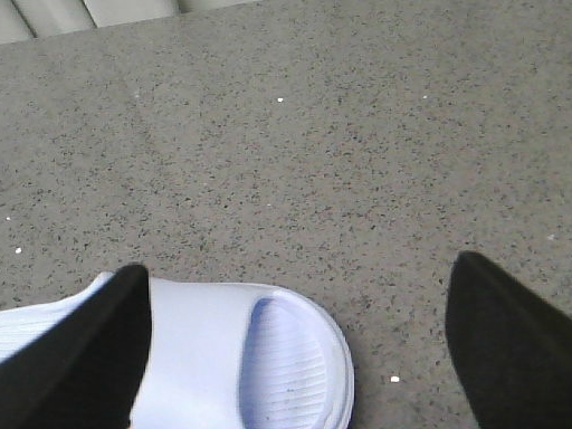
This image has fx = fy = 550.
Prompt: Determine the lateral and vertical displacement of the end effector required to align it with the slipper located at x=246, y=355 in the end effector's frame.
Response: 0.025 meters left; 0.111 meters down

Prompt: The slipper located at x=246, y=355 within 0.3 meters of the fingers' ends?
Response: yes

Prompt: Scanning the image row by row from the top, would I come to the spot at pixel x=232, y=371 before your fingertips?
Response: no

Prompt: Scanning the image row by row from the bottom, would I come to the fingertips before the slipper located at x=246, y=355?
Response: no

